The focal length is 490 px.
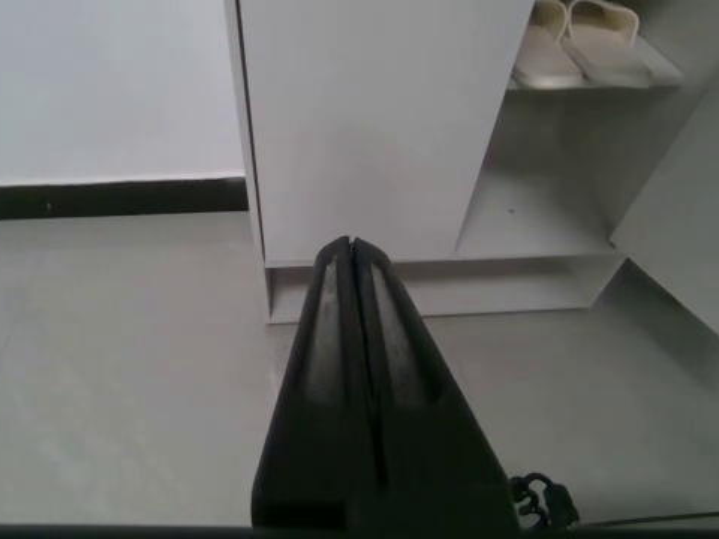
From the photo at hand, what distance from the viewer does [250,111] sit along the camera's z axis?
0.534m

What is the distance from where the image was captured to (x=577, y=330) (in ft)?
3.027

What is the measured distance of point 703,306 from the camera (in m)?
0.750

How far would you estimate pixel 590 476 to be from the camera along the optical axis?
0.750 m

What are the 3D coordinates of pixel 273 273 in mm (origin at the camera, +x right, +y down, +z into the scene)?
(-160, 6, 883)

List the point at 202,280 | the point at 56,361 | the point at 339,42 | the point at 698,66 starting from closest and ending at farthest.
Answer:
the point at 339,42
the point at 698,66
the point at 56,361
the point at 202,280

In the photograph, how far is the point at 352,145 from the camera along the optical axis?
1.929ft

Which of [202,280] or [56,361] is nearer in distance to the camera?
[56,361]

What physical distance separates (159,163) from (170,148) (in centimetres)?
4.3

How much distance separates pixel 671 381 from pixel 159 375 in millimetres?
854

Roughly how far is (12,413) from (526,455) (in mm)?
796

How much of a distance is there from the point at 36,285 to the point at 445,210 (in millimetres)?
757

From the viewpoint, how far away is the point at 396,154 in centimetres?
60.6

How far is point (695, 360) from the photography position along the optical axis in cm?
90.0

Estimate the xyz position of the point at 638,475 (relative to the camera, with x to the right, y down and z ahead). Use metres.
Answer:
(0.406, 0.302, 0.757)

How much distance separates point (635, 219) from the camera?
76.6cm

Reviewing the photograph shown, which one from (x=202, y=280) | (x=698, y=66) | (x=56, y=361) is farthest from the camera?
(x=202, y=280)

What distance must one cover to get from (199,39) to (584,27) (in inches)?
22.41

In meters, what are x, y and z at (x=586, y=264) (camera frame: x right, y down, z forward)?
(0.399, -0.010, 0.918)

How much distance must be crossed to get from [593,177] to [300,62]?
60.7 cm

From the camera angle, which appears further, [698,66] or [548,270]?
[548,270]

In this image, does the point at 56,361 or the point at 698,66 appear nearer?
the point at 698,66

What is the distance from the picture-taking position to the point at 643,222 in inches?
30.04
